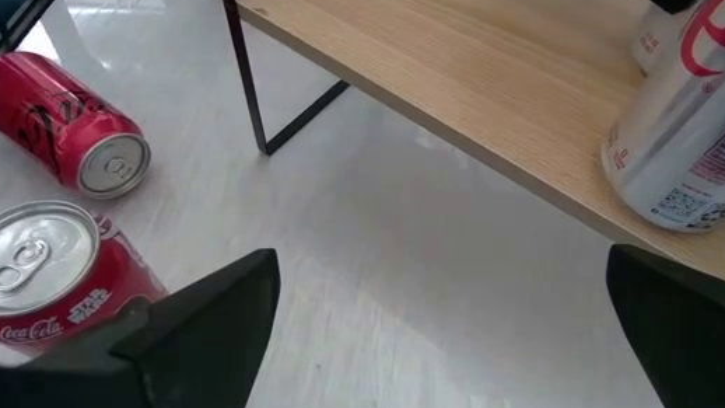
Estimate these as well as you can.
Q: Estimate the straight-line distance from the gripper tips to the shelf board at (473, 72). Round it.
A: 0.17 meters
